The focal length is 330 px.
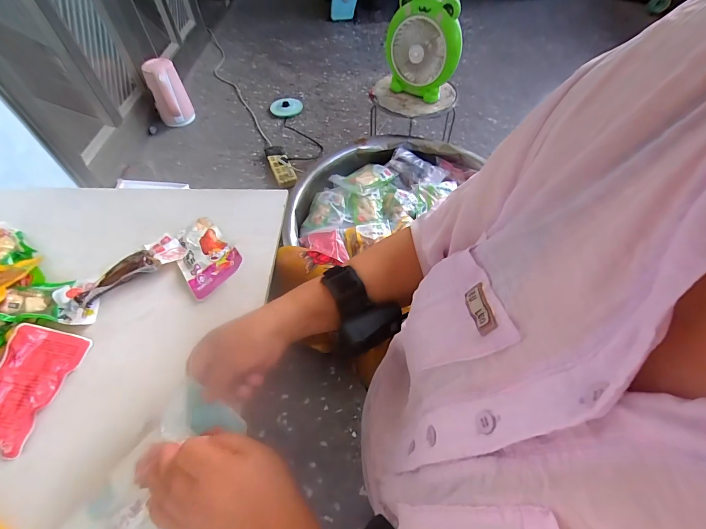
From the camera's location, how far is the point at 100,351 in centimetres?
41.2

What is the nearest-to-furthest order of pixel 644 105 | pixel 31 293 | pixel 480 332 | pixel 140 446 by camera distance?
pixel 644 105, pixel 480 332, pixel 140 446, pixel 31 293

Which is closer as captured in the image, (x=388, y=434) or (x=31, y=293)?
(x=388, y=434)

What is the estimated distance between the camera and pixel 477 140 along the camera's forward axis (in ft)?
4.578

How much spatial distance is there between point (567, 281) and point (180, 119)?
1.777m

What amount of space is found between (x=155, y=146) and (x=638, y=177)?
164.4 centimetres

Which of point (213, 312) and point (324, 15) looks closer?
point (213, 312)

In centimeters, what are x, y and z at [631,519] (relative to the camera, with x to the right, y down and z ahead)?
(10.0, 9.1, 12.1)

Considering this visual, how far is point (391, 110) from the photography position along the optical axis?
105.0 cm

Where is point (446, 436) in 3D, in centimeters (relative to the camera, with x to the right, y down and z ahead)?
(5.9, 10.8, 21.0)

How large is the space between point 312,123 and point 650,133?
1484mm

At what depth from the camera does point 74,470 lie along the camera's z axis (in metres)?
0.340

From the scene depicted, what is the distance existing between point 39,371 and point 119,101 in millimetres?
1368

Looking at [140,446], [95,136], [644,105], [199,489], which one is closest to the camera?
[644,105]

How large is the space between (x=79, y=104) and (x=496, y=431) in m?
1.569

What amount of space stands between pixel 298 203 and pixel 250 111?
35.45 inches

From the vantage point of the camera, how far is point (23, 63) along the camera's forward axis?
0.968 metres

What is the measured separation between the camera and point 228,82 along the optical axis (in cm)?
178.1

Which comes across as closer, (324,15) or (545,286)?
(545,286)

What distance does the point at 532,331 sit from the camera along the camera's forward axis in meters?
0.185

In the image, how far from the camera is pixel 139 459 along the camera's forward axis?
0.988 feet

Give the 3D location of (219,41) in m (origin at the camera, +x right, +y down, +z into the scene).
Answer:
(-0.832, -1.396, 2.063)

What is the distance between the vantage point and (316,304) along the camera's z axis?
339 millimetres
